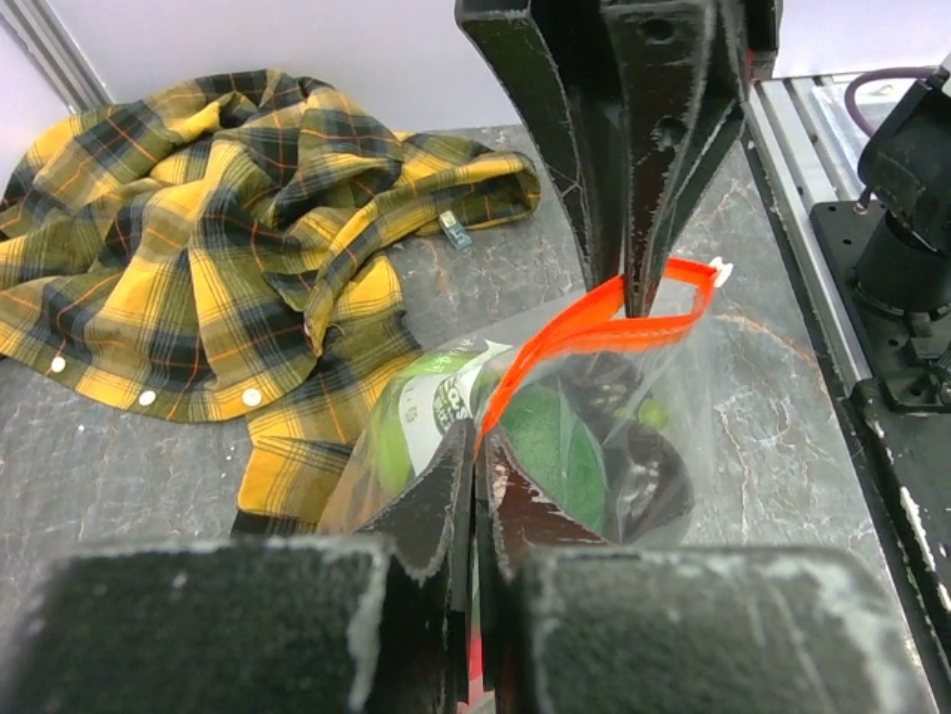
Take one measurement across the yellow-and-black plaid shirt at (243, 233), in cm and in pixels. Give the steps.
Physical size ~ 32.5 cm
Endpoints: (122, 408), (340, 94)
Size in pixels = sqrt((340 - 122)**2 + (408 - 94)**2) = 382 px
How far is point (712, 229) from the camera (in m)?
0.489
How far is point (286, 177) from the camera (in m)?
0.480
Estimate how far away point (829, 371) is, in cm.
39.6
